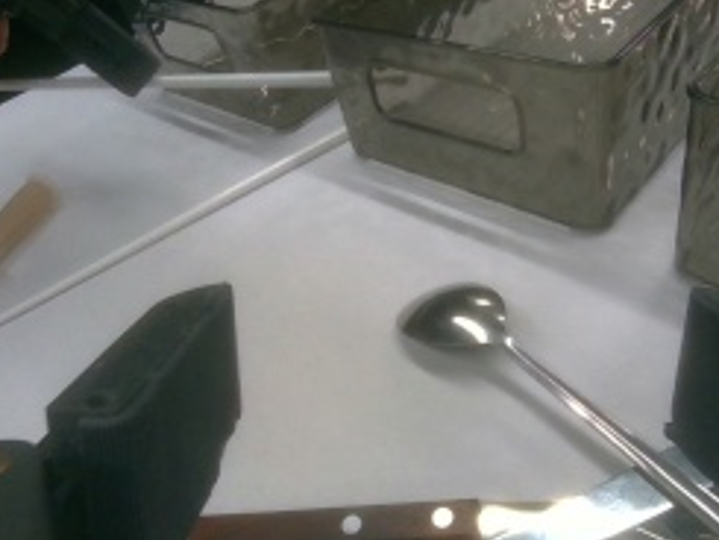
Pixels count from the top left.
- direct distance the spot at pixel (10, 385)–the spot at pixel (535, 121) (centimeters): 24.4
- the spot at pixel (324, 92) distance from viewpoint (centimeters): 38.9
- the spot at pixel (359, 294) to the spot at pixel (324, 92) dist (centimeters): 16.8
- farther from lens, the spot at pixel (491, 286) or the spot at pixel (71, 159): spot at pixel (71, 159)
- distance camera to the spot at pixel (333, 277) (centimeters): 28.2
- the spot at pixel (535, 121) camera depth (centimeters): 24.3
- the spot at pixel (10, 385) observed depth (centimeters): 28.0
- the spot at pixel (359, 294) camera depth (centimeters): 27.0
